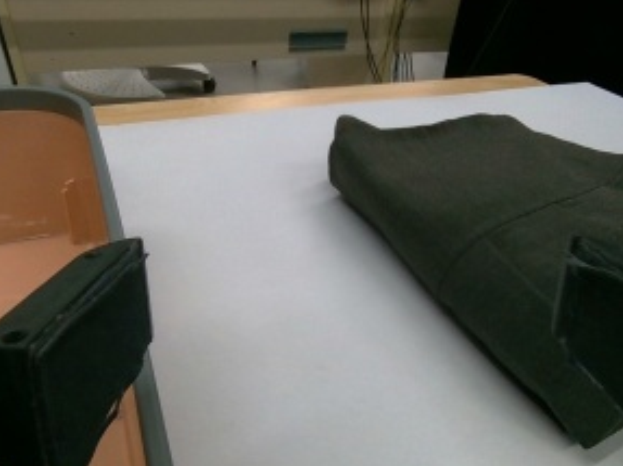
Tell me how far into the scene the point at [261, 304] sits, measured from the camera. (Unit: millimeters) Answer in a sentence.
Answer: From the lens, the point at [261, 304] is about 251 mm away.
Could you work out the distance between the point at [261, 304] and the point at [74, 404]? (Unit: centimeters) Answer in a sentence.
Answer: The real-world distance between the point at [261, 304] and the point at [74, 404] is approximately 18.2 cm.
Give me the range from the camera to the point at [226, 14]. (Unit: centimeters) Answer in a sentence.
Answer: In camera coordinates, the point at [226, 14] has a depth of 138.9 cm.
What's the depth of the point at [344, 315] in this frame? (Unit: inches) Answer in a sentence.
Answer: The camera sees the point at [344, 315] at a depth of 9.9 in.
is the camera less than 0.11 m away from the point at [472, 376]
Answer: no
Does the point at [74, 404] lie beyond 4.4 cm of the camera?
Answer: yes
